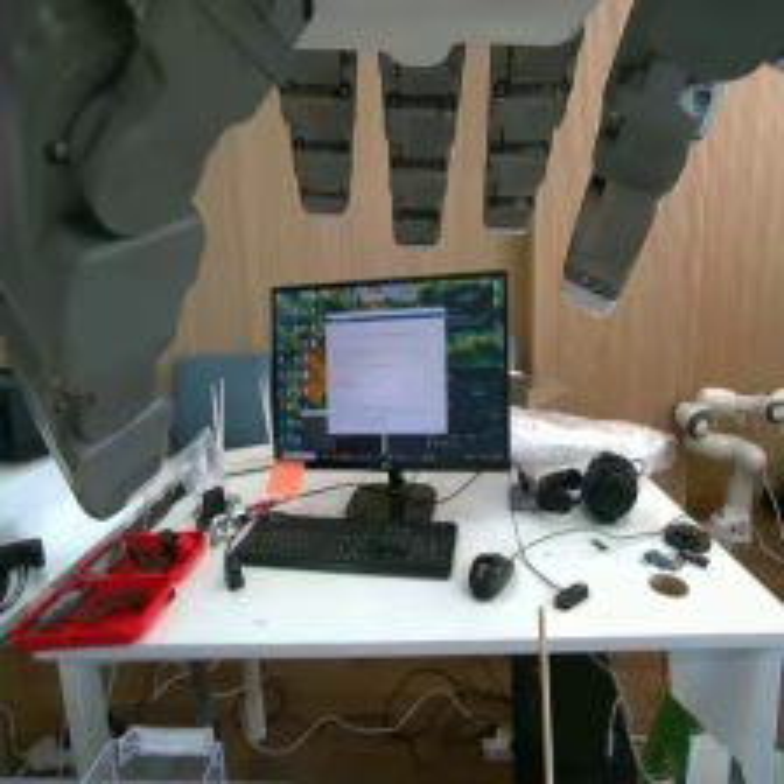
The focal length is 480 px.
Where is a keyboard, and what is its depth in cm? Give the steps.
Pixel: (274, 540)
Edge pixels: (243, 541), (453, 551)
Apparent size = sqrt((453 - 243)**2 + (551 - 541)**2) = 210 px
Actual size ~ 42.6 cm
Depth = focal length * actual size / apparent size = 480 * 42.6 / 210 = 97.4 cm
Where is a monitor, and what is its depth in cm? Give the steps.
Pixel: (397, 376)
Edge pixels: (273, 381), (504, 376)
Apparent size = sqrt((504 - 273)**2 + (381 - 376)**2) = 231 px
Actual size ~ 52.5 cm
Depth = focal length * actual size / apparent size = 480 * 52.5 / 231 = 109.1 cm
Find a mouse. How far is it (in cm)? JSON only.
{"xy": [491, 572], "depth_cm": 80.9}
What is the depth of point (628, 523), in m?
0.984
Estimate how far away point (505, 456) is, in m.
1.021
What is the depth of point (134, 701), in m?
1.682
